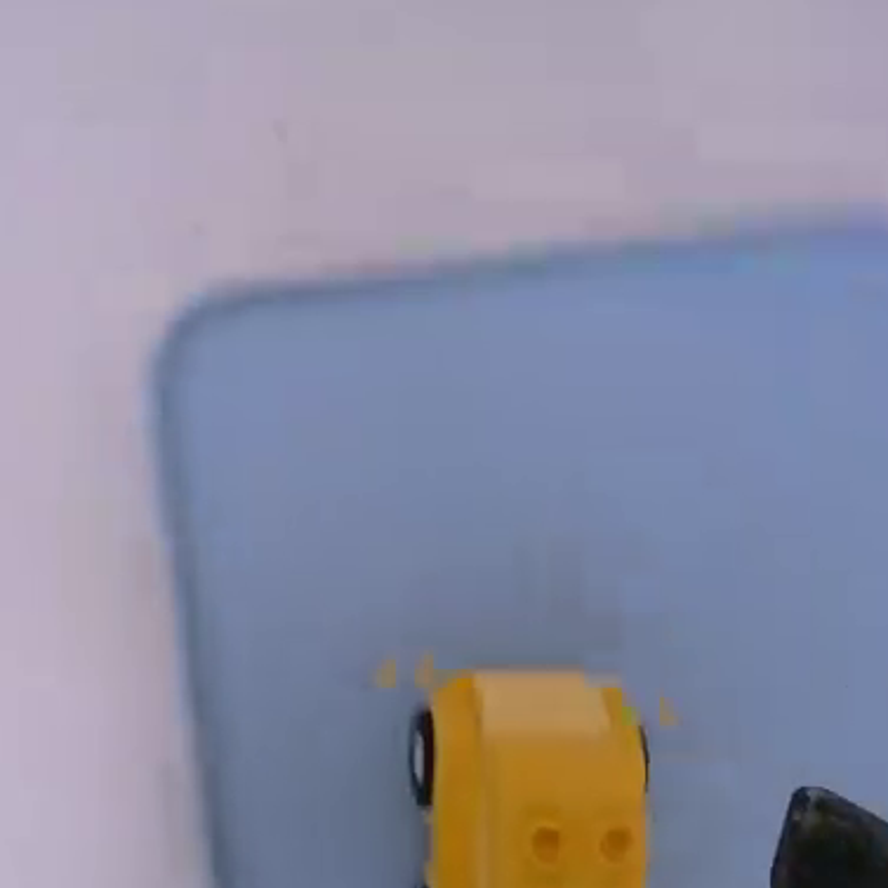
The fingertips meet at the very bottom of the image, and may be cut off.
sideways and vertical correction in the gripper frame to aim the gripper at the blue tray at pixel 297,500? 0.009 m left and 0.049 m down.
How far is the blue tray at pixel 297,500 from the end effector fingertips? Around 0.193 m.
